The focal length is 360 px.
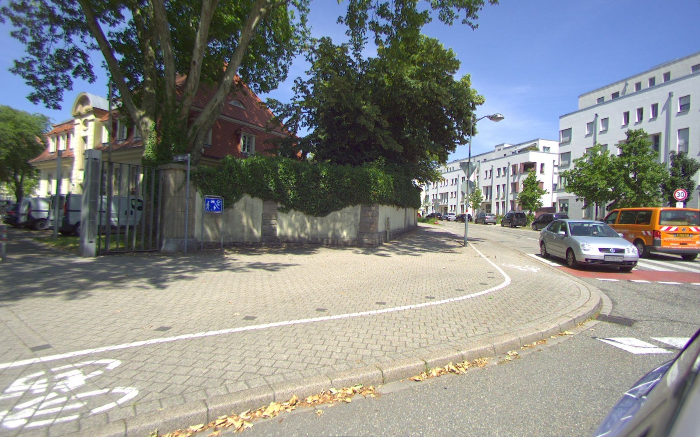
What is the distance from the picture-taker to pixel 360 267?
9.25 metres

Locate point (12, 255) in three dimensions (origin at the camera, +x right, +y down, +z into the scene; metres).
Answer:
(-9.19, 1.10, 9.99)

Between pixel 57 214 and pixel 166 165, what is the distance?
7046mm

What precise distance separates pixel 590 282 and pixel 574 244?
270 centimetres

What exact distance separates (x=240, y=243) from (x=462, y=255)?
817cm

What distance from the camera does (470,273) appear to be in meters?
8.95

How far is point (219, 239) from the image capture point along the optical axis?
43.8 feet

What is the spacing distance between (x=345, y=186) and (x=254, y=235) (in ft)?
13.1

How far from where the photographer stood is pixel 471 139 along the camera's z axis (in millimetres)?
15841

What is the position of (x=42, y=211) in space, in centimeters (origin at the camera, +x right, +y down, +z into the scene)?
(-1669, -14, 1996)

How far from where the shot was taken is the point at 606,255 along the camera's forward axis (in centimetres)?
1026

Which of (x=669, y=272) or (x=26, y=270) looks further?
(x=669, y=272)

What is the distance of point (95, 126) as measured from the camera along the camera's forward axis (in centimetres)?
2648

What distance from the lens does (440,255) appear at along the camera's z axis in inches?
487

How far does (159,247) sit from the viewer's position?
1237cm

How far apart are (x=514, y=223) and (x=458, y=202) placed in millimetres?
37803

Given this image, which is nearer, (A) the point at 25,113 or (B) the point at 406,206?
(B) the point at 406,206

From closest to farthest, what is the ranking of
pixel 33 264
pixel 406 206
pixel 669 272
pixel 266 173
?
pixel 33 264, pixel 669 272, pixel 266 173, pixel 406 206

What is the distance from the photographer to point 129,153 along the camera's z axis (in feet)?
75.7

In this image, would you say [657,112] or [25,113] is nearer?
[657,112]

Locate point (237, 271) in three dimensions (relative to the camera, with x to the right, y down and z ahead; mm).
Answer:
(-2534, 1292, 8490)

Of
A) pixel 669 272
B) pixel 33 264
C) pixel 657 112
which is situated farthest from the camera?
pixel 657 112

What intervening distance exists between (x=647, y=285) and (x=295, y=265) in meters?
8.33
